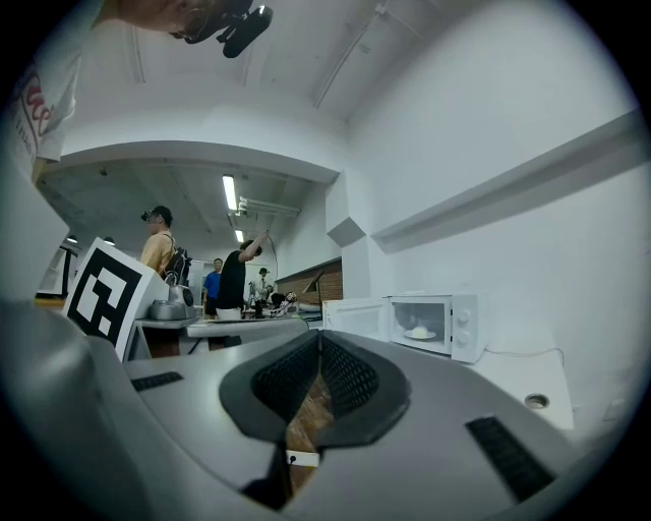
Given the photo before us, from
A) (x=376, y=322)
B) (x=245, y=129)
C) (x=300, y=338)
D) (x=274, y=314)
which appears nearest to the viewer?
(x=300, y=338)

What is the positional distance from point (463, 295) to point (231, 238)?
6716 millimetres

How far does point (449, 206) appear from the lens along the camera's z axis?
72.6 centimetres

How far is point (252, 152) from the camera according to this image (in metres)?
1.087

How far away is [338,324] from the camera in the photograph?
0.640m

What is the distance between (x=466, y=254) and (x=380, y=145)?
3.618ft

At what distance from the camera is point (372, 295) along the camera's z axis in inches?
44.10

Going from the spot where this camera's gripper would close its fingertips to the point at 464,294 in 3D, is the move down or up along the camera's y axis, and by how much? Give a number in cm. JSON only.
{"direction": "down", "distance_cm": 7.8}

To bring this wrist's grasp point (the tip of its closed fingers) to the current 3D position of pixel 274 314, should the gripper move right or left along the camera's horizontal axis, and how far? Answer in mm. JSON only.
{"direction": "left", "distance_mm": 572}

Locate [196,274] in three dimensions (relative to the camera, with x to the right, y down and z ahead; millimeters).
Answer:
(-5106, 686, 5095)

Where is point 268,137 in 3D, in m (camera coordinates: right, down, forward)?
(-0.509, -1.073, 1.134)

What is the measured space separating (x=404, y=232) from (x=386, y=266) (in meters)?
0.312

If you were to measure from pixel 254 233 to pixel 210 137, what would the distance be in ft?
15.133

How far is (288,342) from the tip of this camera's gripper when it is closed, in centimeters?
2.5

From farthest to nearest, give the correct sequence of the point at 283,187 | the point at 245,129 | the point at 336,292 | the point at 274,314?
the point at 283,187, the point at 336,292, the point at 274,314, the point at 245,129

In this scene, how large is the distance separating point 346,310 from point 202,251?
21.464 ft

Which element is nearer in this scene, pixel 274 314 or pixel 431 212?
pixel 431 212

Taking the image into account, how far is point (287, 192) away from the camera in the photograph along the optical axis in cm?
329.8

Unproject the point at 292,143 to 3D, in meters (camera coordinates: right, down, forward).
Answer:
(-0.301, -1.057, 1.233)

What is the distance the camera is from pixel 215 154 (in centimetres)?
101.8

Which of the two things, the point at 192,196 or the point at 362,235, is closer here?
the point at 362,235

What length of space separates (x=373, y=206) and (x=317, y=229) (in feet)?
4.422

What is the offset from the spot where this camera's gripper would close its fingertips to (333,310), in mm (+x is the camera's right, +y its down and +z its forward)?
(43, 179, 535)

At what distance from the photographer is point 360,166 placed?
1.388m

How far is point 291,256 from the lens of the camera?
12.576 ft

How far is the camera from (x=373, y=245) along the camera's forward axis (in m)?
1.228
